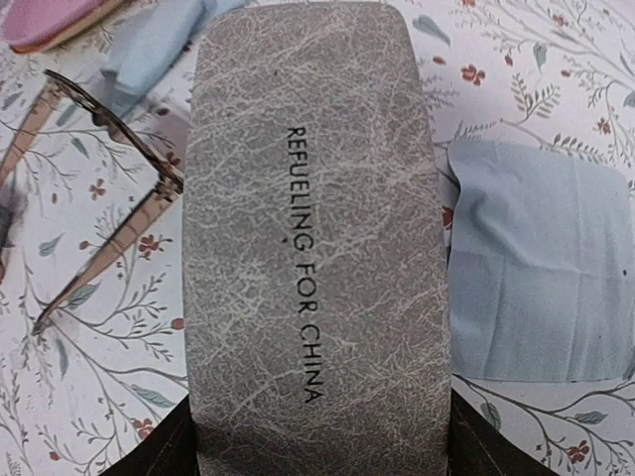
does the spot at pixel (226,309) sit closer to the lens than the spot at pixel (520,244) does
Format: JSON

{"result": true}

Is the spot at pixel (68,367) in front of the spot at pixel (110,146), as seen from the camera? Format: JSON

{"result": true}

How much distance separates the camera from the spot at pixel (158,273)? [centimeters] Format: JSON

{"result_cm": 16.7}

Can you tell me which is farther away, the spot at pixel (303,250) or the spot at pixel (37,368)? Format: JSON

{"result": "spot at pixel (37,368)"}

